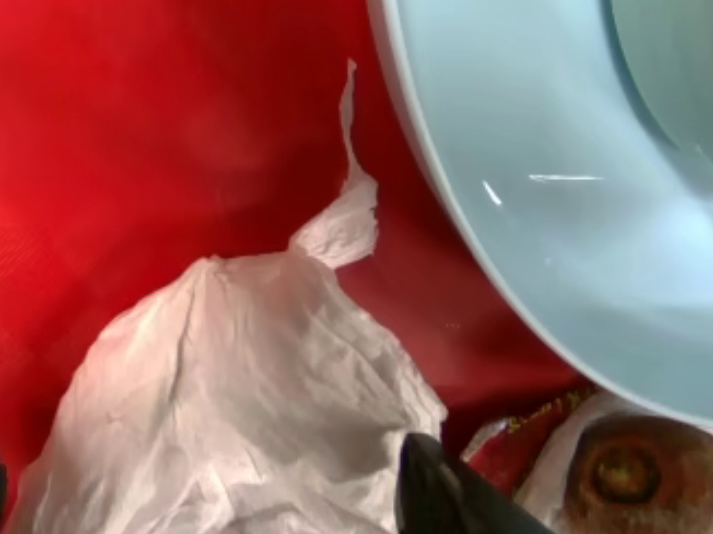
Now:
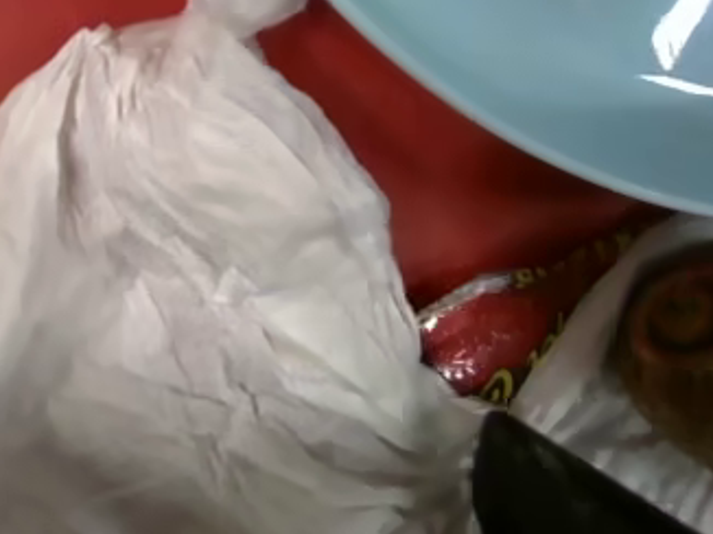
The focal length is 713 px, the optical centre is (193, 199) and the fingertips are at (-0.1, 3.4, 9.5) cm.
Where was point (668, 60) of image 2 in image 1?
[629, 276]
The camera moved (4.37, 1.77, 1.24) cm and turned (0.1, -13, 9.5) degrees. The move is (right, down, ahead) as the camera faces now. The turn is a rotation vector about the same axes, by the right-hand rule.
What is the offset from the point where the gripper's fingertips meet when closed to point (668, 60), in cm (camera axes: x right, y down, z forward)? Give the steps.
In image 1: (629, 276)
Lens distortion: small
Without the rotation = (629, 276) rotated by (-0.1, 13, -9.5) degrees = (901, 190)
Parallax in x = 901 − 668 = 233 px
Pixels from centre = 901 − 193 = 708 px
Depth = (focal length × move right − pixels from centre × move ahead) ÷ parallax = (713 × 4.37 − 708 × 1.24) ÷ 233 = (3115.81 − 877.92) ÷ 233 = 2237.89 ÷ 233 = 9.6 cm
Right of the camera = (x − centre x) × depth ÷ focal length = (668 − 193) × 9.6 ÷ 713 = 6.4 cm
Down from the camera = (y − centre y) × depth ÷ focal length = (60 − 199) × 9.6 ÷ 713 = -1.9 cm
From the fingertips = (right, down, depth) − fingertips = (6.4, -1.9, 9.6) − (-0.1, 3.4, 9.5) = (6.5, -5.3, 0.1) cm
Is that point where the fingertips would close? no
